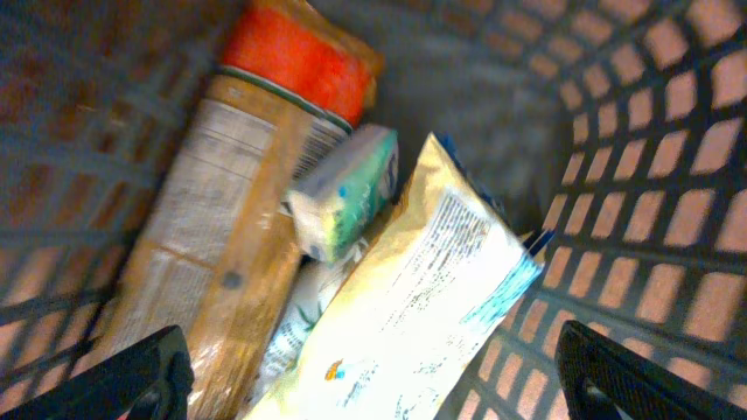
Operator: Tool tip moves 0.07 m along its heading. Still short of the green packet afterwards?
Robot: yes
Operator: Is the gripper more to the left than the green packet is?
Robot: no
